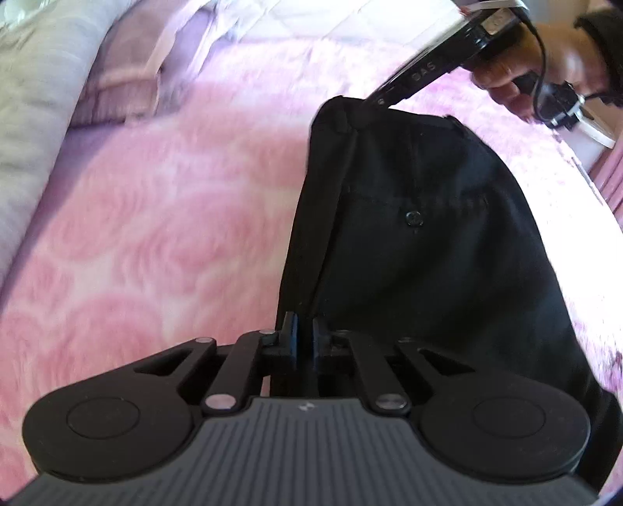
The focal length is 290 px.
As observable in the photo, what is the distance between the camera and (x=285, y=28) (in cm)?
51.2

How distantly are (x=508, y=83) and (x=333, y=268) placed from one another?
0.682 feet

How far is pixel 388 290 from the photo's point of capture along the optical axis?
18.9cm

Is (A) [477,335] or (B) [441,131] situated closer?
(A) [477,335]

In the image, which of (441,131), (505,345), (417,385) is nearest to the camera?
(417,385)

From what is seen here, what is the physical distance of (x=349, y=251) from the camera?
0.195 meters

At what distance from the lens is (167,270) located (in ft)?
0.671

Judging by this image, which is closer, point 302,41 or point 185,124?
point 185,124

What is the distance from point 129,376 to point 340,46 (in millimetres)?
677

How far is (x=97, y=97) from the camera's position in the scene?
30.8 centimetres

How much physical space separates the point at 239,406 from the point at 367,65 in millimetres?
565

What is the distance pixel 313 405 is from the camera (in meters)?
0.063

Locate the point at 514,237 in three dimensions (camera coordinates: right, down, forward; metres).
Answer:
(0.170, -0.016, 0.201)

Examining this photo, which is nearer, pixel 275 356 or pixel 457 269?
pixel 275 356

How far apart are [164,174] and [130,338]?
0.580 ft

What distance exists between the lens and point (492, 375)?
0.066 meters

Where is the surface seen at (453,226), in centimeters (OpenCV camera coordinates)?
(10.8, -2.3, 20.4)

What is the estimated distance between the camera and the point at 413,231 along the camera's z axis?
0.206 meters

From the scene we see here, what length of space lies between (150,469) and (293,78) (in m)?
0.494

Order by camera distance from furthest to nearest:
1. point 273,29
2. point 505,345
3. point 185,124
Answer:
point 273,29
point 185,124
point 505,345

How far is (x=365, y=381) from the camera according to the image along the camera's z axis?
0.229 ft

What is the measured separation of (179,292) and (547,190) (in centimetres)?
41.4

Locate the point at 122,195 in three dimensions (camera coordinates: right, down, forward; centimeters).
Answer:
(-20.1, -6.4, 25.6)
